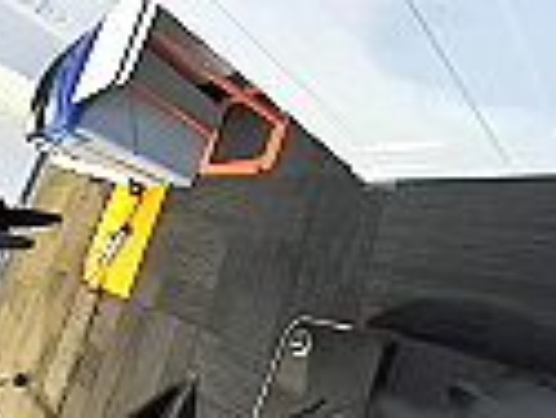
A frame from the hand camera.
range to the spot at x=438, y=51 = 64.7 cm
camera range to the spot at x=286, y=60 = 77.2 cm
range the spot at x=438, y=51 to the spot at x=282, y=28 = 26.5 cm
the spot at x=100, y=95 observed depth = 142.6 cm
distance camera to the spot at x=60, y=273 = 242.3 cm
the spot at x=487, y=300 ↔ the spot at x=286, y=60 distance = 68.7 cm
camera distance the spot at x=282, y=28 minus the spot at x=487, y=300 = -20.2 cm
